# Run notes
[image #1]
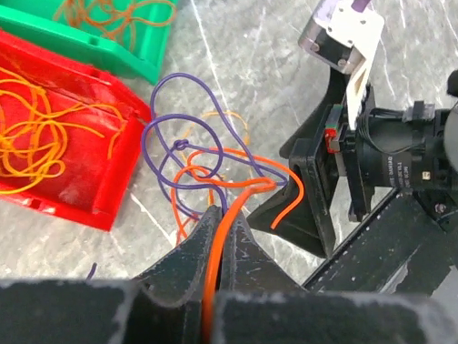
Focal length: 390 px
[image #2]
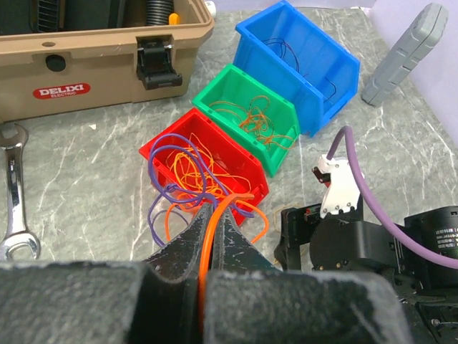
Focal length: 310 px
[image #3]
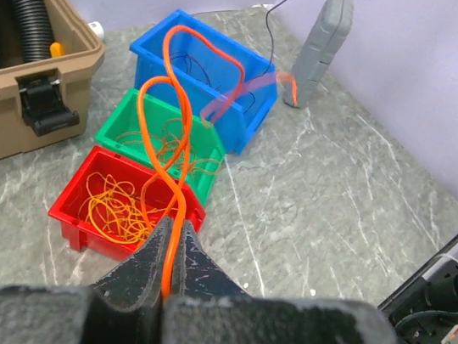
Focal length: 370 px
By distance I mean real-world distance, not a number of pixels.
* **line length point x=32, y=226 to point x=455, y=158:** 812 millimetres.
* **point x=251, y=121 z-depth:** 711 millimetres.
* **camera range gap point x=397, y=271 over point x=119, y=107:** 100 millimetres.
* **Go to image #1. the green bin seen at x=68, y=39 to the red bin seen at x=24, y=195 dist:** 130 millimetres.
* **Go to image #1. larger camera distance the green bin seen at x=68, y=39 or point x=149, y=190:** Point x=149, y=190.
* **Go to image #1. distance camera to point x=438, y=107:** 504 millimetres.
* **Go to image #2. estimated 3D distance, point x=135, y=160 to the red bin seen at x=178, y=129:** 99 millimetres.
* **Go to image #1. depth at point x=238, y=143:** 427 millimetres.
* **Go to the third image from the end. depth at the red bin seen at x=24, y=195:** 298 millimetres.
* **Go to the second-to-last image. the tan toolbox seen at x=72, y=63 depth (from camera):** 421 millimetres.
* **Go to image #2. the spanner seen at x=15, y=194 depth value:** 444 millimetres.
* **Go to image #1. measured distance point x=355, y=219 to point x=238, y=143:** 169 millimetres.
